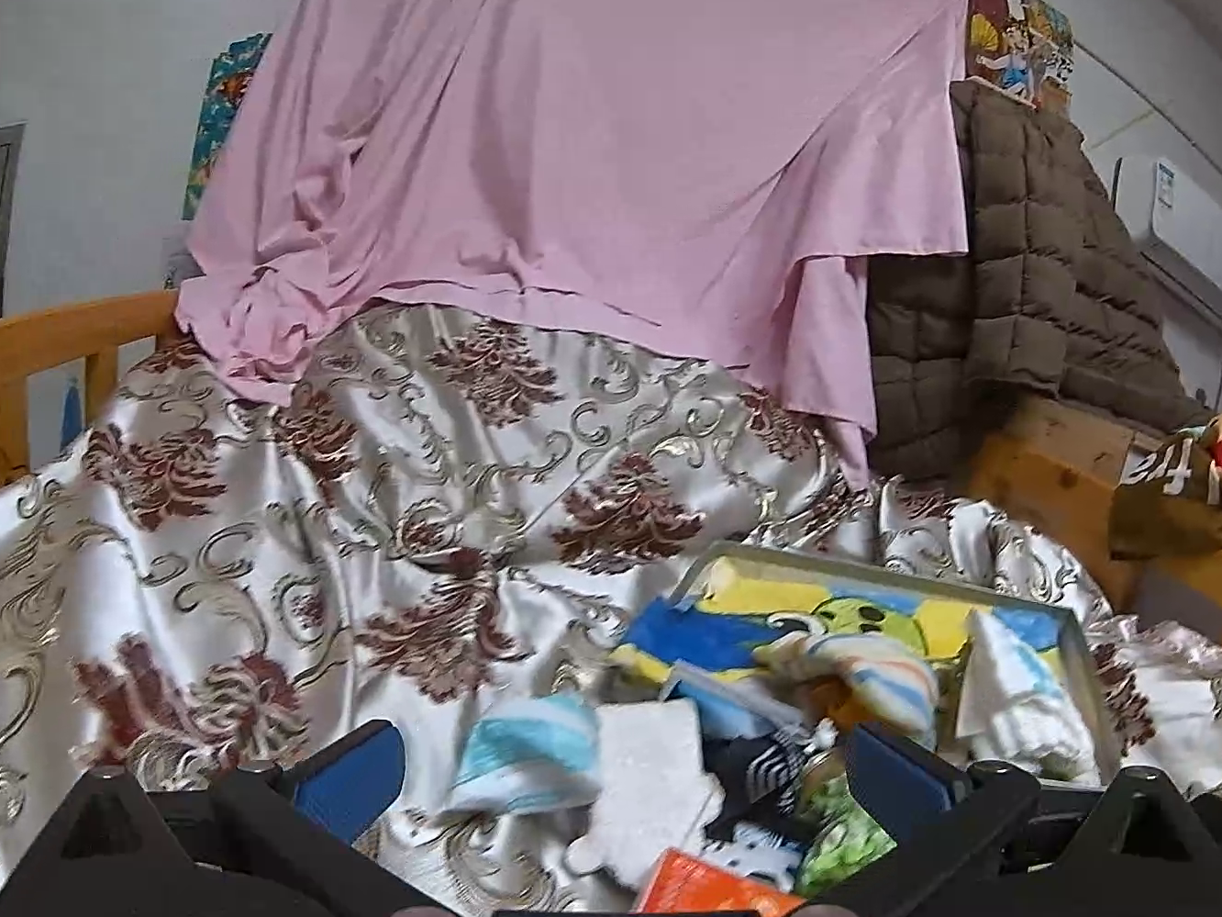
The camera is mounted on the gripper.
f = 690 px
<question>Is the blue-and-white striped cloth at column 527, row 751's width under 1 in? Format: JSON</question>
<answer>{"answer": false}</answer>
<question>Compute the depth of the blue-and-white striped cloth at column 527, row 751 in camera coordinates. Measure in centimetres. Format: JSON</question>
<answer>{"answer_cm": 31}</answer>
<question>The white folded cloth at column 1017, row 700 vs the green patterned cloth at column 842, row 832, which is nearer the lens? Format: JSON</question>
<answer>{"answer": "green patterned cloth"}</answer>
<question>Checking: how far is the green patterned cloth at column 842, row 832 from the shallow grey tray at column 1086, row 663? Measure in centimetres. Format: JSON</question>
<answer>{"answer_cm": 31}</answer>
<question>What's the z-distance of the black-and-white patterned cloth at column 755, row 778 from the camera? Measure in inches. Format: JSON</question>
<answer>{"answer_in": 12}</answer>
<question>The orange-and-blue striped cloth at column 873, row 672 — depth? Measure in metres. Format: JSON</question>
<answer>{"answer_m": 0.36}</answer>
